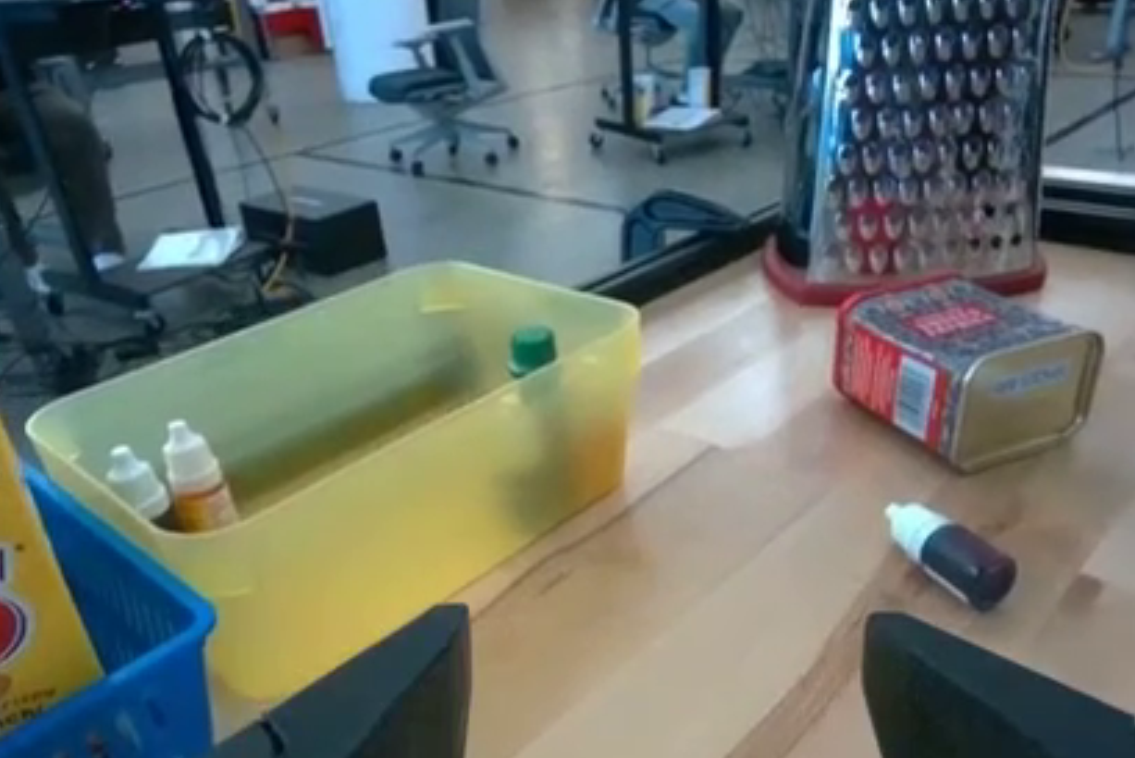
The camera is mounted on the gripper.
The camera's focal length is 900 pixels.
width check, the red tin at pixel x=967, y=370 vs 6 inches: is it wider nope
